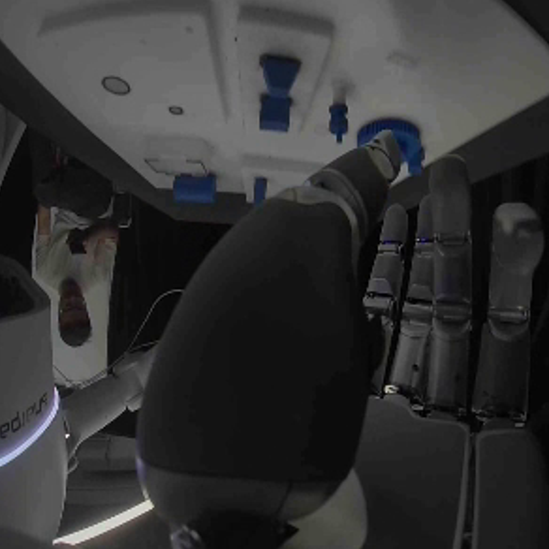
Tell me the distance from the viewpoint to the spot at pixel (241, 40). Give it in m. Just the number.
0.118
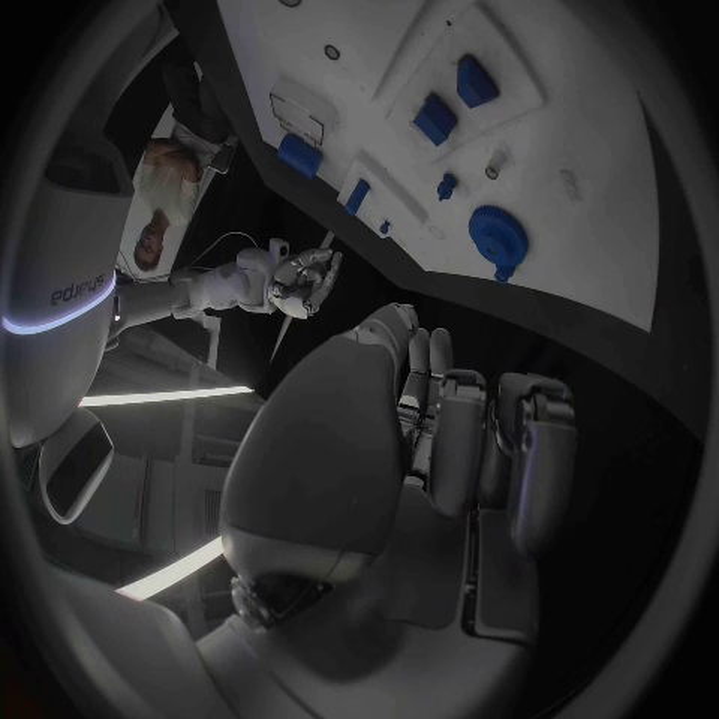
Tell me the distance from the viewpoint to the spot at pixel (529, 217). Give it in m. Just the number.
0.117
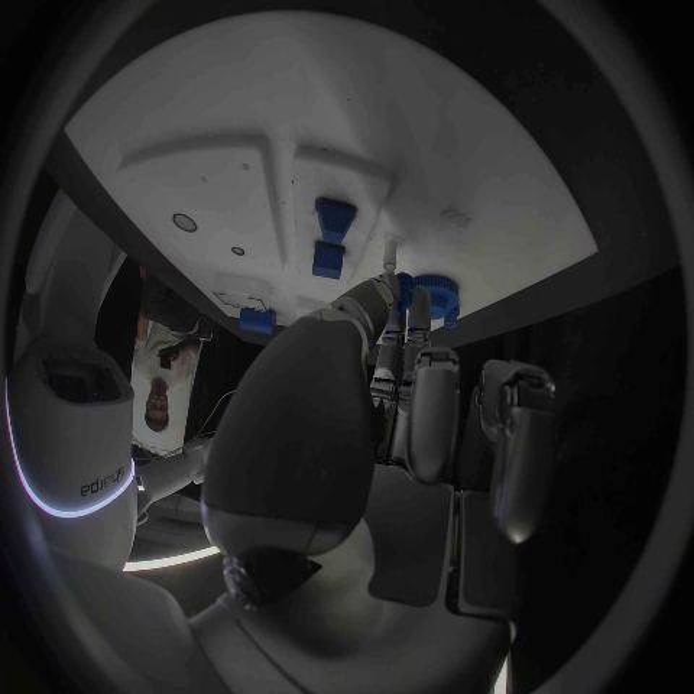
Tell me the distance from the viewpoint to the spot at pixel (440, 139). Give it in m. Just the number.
0.066
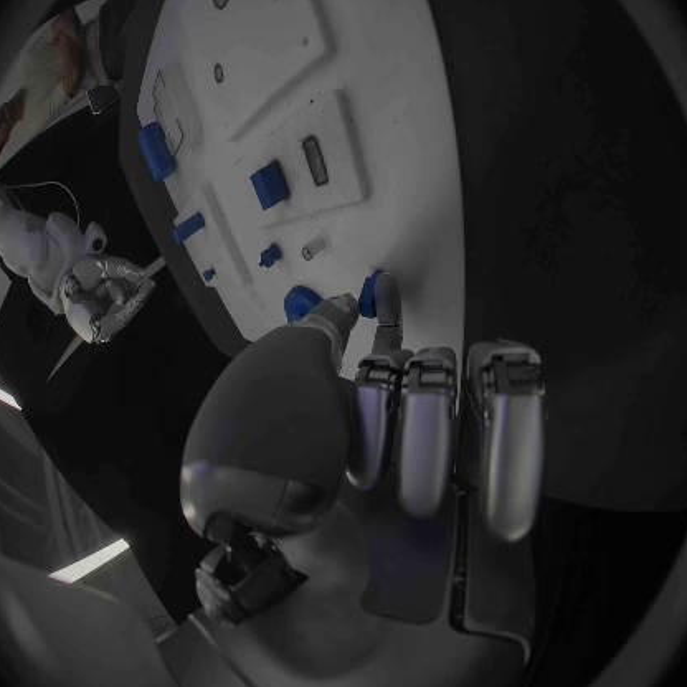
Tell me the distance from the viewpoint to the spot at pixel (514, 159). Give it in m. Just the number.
0.072
